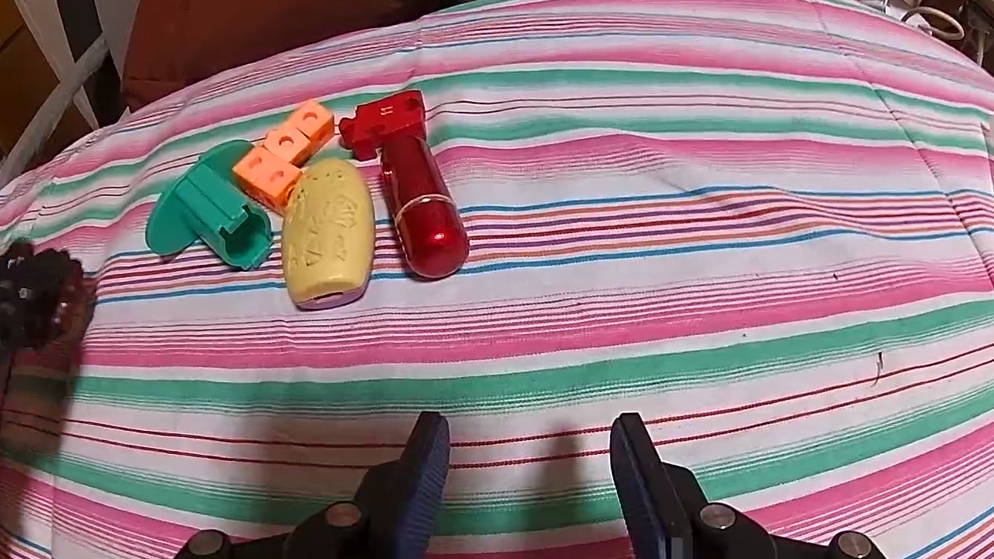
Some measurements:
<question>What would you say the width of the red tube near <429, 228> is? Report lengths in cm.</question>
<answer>I'd put it at 2.5 cm.</answer>
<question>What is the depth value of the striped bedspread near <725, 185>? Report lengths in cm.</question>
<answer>20.8 cm, roughly.</answer>
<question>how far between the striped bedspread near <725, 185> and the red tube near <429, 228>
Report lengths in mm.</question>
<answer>About 137 mm apart.</answer>
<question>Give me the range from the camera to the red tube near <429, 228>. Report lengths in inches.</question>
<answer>7.0 in from the camera.</answer>
